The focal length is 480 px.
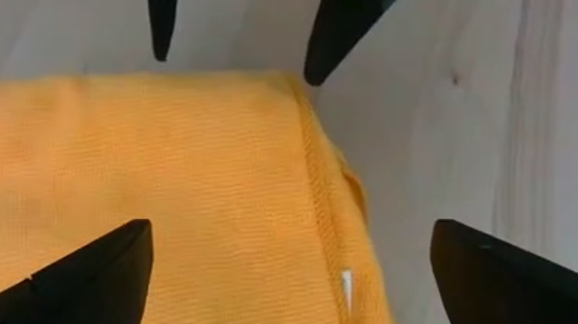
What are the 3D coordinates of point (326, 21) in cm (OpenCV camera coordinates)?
(1.4, -5.3, 18.3)

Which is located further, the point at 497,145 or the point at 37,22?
the point at 497,145

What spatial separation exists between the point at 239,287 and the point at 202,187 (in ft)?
0.138

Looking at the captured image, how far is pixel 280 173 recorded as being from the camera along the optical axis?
19.6 centimetres

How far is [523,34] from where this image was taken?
27.4 cm

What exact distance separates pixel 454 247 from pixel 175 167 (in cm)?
12.0

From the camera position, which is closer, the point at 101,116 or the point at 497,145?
the point at 101,116

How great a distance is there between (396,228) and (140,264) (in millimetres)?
152

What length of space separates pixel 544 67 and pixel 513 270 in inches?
8.80

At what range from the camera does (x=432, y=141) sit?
24.1 centimetres

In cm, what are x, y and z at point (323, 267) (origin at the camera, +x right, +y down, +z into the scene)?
(1.4, 4.2, 19.4)

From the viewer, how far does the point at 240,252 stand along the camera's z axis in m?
0.187

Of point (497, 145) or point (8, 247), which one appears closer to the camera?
point (8, 247)

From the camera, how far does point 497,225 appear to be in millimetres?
234

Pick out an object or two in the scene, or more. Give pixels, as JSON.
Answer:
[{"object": "folded orange towel", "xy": [97, 234]}]

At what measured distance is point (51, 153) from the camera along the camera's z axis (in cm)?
18.1

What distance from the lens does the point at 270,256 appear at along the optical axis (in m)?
0.190

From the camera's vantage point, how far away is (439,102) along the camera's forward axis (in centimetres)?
24.9
